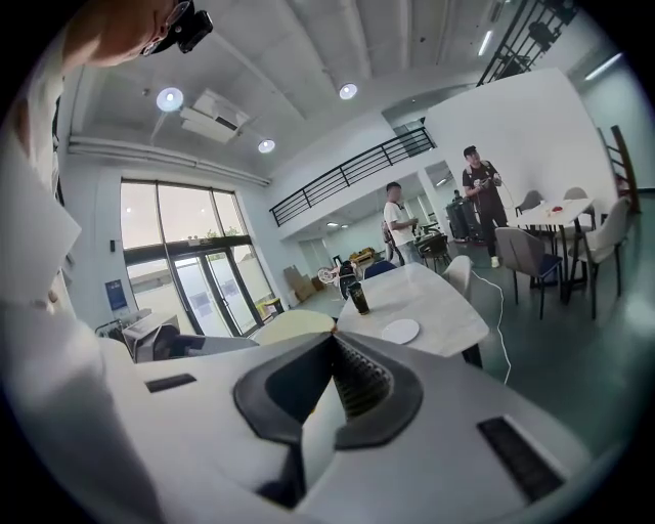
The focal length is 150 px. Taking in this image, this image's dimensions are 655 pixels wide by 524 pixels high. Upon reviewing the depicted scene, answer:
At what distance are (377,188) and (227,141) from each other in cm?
455.6

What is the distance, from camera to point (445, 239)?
7.098 feet

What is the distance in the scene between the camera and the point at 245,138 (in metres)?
3.524

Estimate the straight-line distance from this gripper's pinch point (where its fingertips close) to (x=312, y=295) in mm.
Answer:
5170

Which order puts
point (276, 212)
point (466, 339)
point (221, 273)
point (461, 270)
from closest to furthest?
point (466, 339) → point (461, 270) → point (221, 273) → point (276, 212)

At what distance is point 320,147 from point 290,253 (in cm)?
368.8

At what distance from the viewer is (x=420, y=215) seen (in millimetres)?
5220

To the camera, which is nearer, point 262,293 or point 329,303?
point 329,303

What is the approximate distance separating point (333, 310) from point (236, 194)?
465.2 centimetres

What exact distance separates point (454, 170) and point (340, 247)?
495.0 centimetres

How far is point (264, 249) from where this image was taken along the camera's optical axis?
4.553 metres

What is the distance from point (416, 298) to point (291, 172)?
210.34 inches

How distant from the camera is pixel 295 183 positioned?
4752 mm

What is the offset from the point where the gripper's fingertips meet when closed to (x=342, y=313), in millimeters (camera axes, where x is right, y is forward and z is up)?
(72, 869, -304)

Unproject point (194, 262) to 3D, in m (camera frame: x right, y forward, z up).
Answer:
(-3.293, 2.995, -0.082)

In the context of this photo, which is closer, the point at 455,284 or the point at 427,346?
the point at 427,346

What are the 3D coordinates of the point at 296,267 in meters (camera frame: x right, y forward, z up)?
(-1.290, 5.438, -0.306)

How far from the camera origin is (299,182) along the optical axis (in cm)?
470.0

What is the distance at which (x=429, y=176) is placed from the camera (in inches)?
158.17

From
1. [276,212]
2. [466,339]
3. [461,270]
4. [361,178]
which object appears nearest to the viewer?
[466,339]

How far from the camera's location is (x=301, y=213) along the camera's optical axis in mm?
4914

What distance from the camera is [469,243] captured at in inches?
111.09

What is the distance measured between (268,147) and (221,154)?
148.5cm

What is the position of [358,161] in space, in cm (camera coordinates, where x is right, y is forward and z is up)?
(76.8, 405.3, 286.3)

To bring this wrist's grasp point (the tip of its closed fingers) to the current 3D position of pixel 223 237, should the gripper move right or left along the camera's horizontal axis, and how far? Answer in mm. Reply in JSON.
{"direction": "left", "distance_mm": 3043}

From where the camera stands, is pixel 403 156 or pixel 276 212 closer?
pixel 403 156

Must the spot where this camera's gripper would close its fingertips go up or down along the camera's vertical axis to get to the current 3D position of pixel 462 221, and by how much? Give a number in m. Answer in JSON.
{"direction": "up", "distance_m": 0.892}
